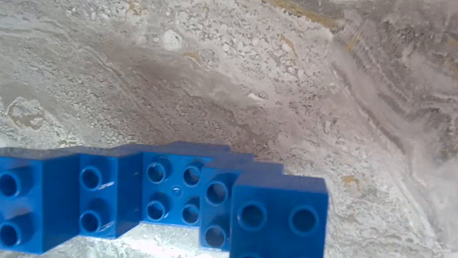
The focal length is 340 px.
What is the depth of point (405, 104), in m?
0.179
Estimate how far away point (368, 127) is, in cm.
18.2
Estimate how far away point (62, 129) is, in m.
0.192
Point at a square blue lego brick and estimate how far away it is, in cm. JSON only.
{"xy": [279, 204], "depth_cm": 10.7}
